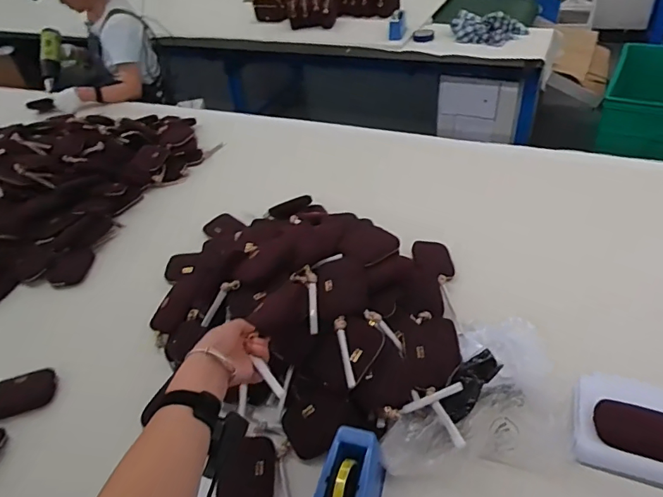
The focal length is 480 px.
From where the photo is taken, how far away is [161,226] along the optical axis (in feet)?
4.067

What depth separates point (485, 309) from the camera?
3.996ft

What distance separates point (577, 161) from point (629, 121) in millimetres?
1494

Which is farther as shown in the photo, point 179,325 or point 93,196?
point 93,196

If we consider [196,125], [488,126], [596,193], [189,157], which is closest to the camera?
[596,193]

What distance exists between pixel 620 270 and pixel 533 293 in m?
0.200

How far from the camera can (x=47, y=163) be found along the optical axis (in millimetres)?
1374

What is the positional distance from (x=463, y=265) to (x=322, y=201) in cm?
40.3

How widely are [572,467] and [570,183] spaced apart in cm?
76.2

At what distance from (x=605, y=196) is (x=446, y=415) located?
0.798 metres

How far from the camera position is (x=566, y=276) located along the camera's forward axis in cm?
114.7

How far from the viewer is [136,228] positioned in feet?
4.176

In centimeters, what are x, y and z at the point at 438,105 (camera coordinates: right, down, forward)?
(62.1, -82.3, 272.9)

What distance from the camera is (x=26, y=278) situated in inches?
46.05

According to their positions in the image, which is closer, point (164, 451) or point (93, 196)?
point (164, 451)

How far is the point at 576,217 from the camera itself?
1.173 metres

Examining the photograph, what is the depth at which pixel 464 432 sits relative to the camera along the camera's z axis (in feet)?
2.331

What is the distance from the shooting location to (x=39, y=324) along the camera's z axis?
42.91 inches

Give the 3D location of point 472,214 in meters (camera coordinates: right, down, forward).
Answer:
(0.374, -0.091, 1.244)

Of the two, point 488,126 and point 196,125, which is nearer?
point 196,125

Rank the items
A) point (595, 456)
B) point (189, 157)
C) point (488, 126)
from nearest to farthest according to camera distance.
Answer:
1. point (595, 456)
2. point (189, 157)
3. point (488, 126)

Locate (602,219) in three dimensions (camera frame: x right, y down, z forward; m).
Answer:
(0.665, -0.072, 1.145)

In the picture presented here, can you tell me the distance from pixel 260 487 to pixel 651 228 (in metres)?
1.011
